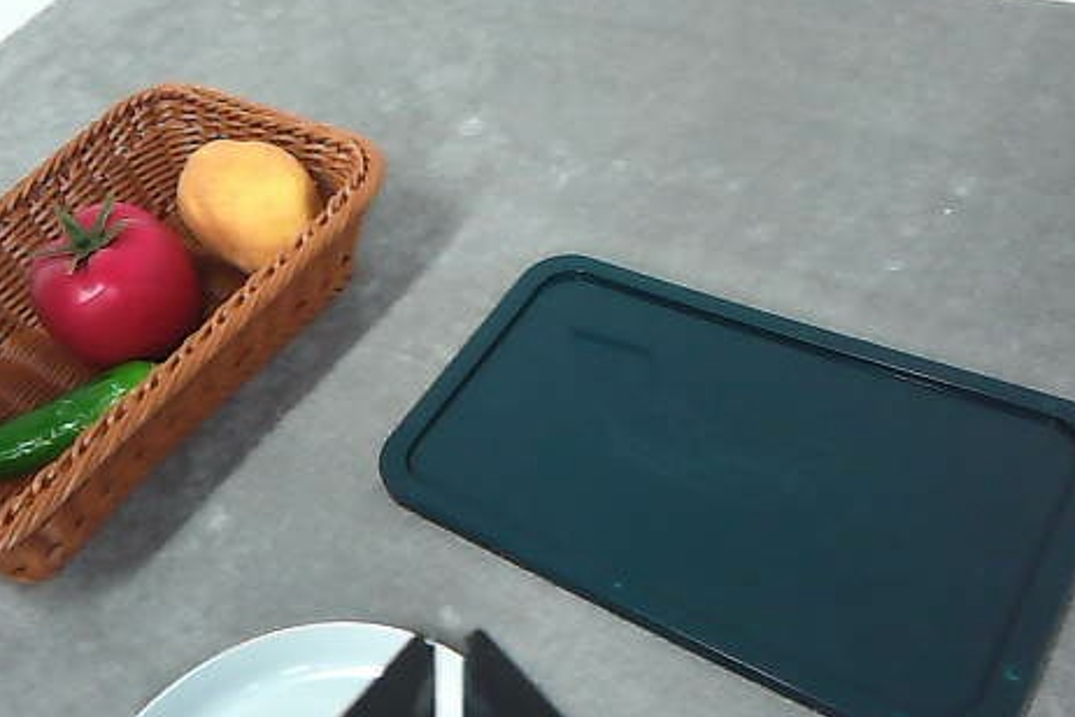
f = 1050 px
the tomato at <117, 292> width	77 mm.
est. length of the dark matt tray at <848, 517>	264 mm.
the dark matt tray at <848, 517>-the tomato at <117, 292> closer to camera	The dark matt tray.
